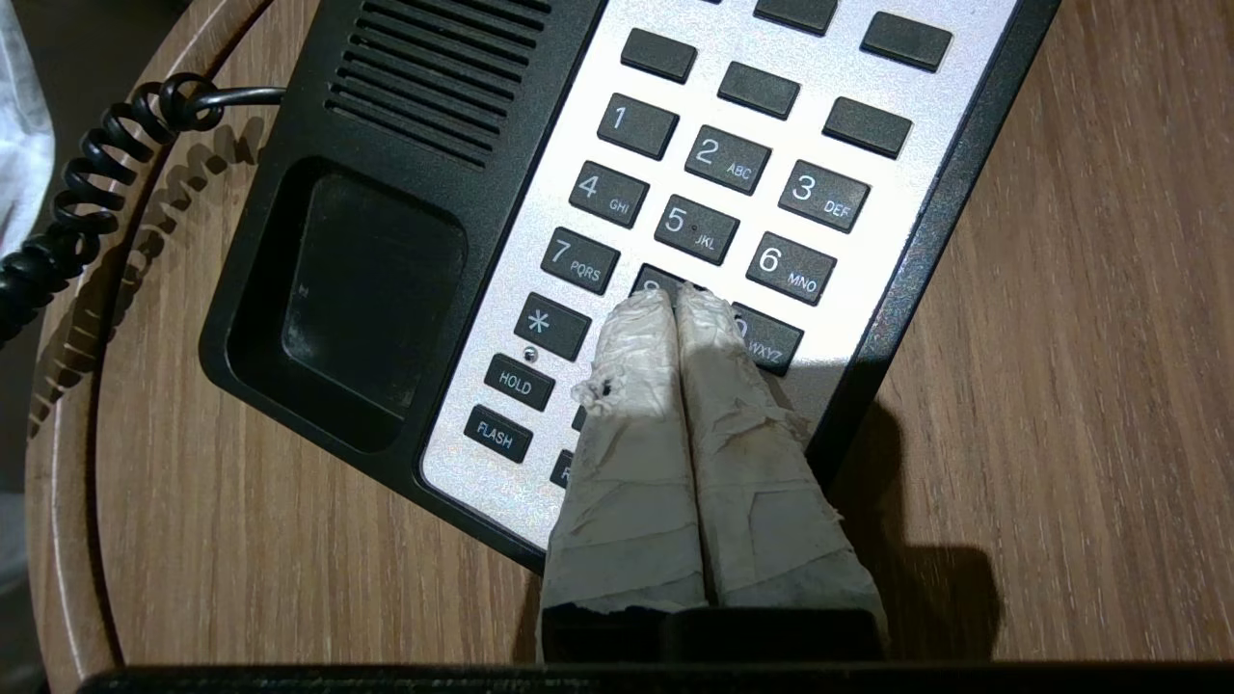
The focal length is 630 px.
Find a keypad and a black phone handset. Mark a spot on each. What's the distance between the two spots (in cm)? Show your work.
Keypad: at (726, 160), depth ≈ 11.7 cm
Black phone handset: at (169, 112), depth ≈ 17.7 cm
Offset across the image ≈ 15.4 cm
Depth offset = 17.7 − 11.7 = 6.0 cm
Straight-line distance = √(offset across the image² + depth offset²) = √(15.4² + 6.0²) = 16.5 cm
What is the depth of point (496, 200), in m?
0.128
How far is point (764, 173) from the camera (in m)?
0.116
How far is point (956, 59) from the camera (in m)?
0.108
